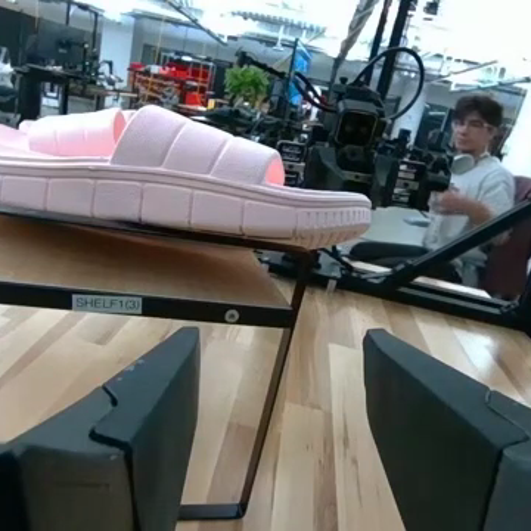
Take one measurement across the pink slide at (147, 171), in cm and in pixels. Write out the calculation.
Actual size ≈ 5.7 cm
Edges: (140, 222), (156, 108)
Size in the image = √((156 − 140)² + (222 − 108)²) = 115 px
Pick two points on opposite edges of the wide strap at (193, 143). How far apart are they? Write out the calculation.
Actual size ≈ 7.5 cm
Edges: (123, 134), (280, 156)
Size in the image = √((280 − 123)² + (156 − 134)²) = 159 px
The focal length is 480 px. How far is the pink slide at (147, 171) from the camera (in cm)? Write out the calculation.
Depth = focal length × actual size / size in the image = 480 × 5.7 / 115 = 23.8 cm
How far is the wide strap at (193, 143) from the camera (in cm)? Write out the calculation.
Depth = focal length × actual size / size in the image = 480 × 7.5 / 159 = 22.6 cm
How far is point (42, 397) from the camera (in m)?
0.38
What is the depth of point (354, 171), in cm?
56.9
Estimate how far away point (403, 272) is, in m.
0.76
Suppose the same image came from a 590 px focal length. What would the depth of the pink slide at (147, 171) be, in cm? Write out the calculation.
Depth = focal length × actual size / size in the image = 590 × 5.7 / 115 = 29.2 cm
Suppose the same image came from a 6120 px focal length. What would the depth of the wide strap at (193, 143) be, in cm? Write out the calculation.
Depth = focal length × actual size / size in the image = 6120 × 7.5 / 159 = 288.7 cm
